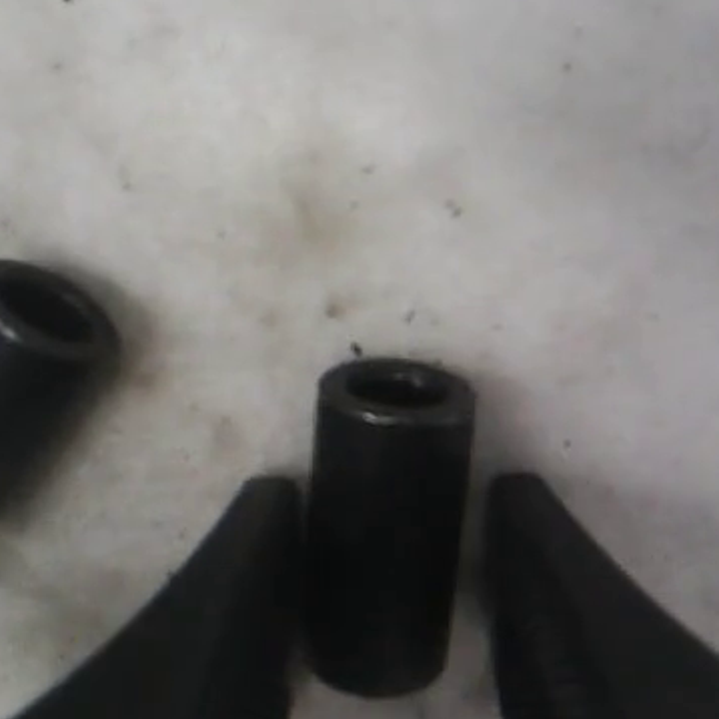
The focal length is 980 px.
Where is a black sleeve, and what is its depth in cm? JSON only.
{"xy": [391, 529], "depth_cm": 10.4}
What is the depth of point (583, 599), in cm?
8.7
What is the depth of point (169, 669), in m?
0.076
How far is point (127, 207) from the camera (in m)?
0.115
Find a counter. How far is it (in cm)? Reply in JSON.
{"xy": [655, 139], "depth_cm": 11.2}
